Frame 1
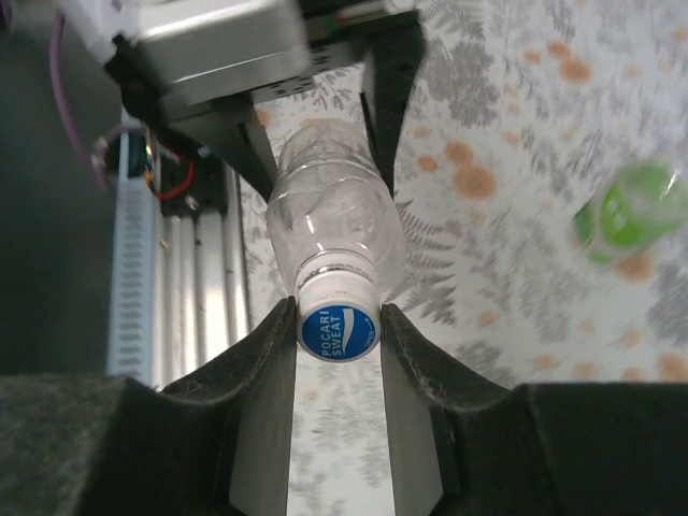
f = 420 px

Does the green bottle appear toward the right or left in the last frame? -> right
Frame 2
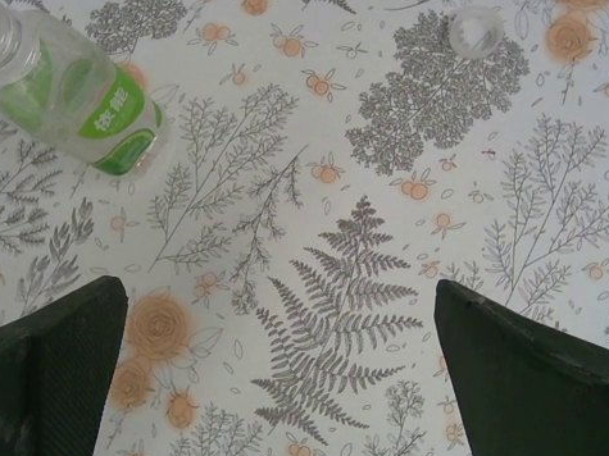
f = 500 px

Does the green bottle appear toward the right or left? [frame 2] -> left
